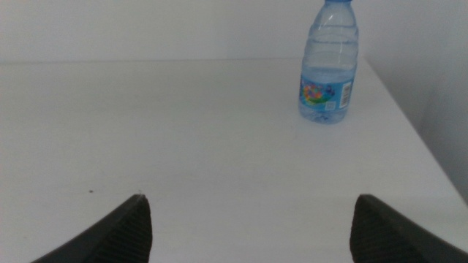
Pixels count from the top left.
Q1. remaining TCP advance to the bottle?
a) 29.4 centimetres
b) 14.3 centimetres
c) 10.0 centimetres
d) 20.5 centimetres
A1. a

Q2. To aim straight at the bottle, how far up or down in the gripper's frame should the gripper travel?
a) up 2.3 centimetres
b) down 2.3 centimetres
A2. a

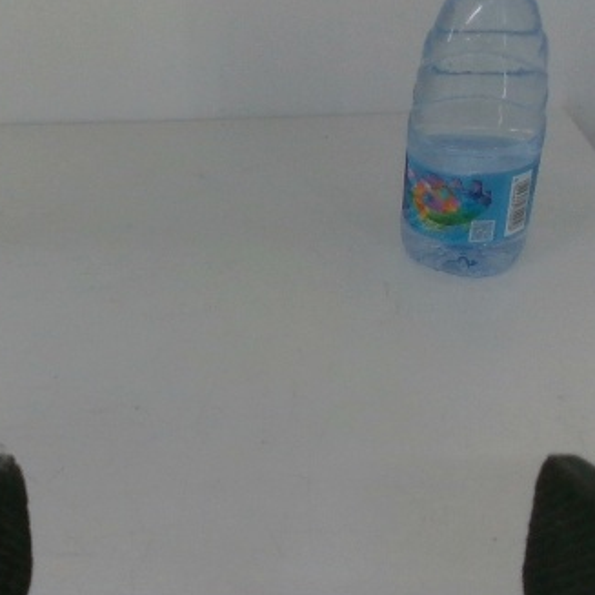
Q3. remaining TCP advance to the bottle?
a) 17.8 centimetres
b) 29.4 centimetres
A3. b

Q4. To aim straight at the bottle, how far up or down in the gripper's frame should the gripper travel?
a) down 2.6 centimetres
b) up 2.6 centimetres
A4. b

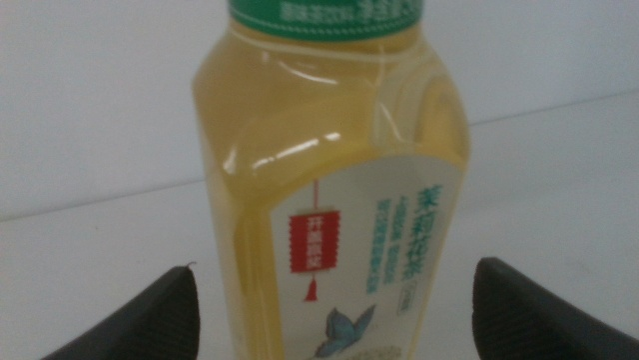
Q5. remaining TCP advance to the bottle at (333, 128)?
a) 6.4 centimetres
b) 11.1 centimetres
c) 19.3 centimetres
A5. c

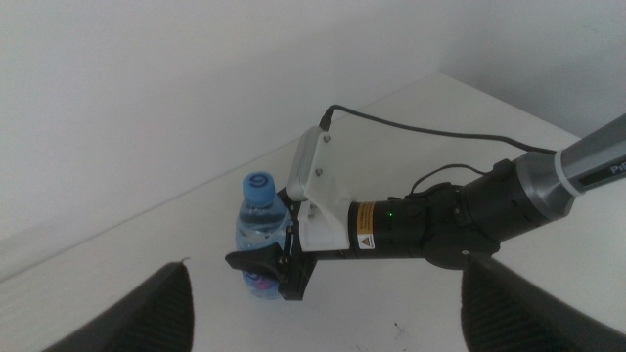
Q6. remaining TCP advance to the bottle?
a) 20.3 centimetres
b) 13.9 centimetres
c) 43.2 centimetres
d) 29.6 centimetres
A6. d

